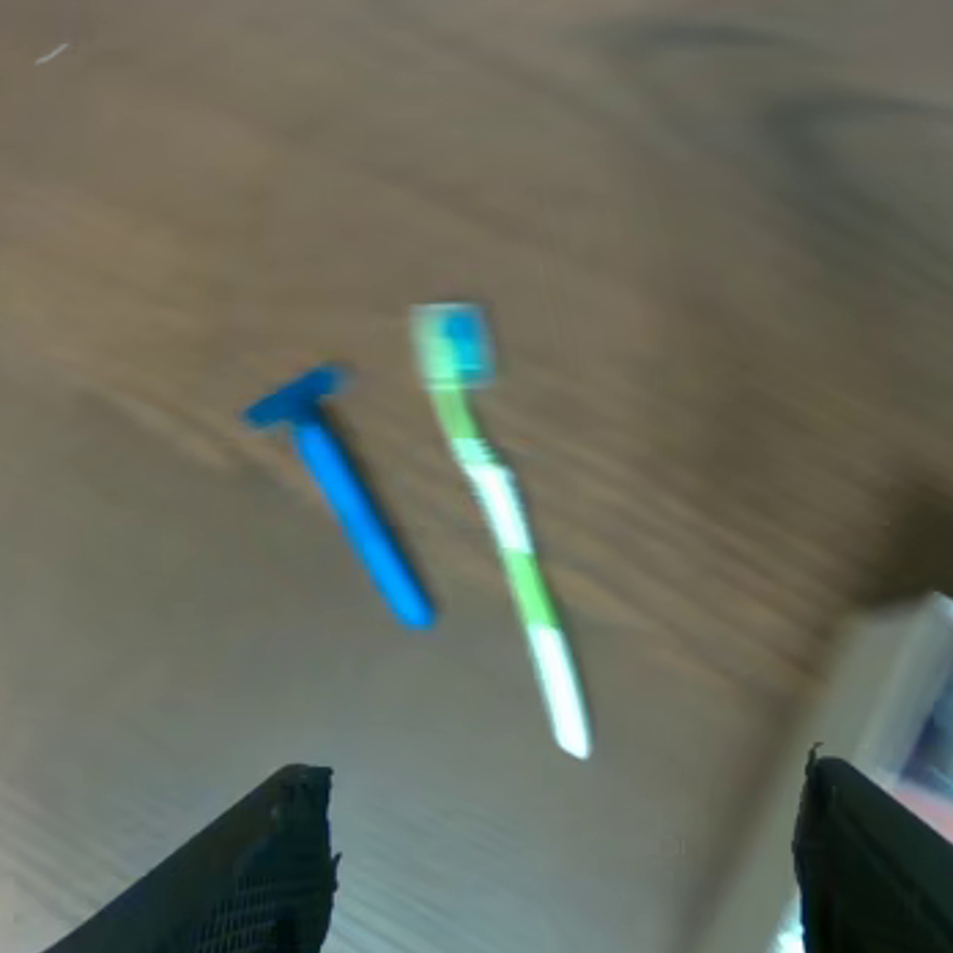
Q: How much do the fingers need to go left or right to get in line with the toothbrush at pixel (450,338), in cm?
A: Left by 4.1 cm.
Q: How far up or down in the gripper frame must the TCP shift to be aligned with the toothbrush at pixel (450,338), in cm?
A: Down by 3.5 cm.
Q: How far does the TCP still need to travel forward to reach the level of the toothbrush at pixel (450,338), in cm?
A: 30.1 cm.
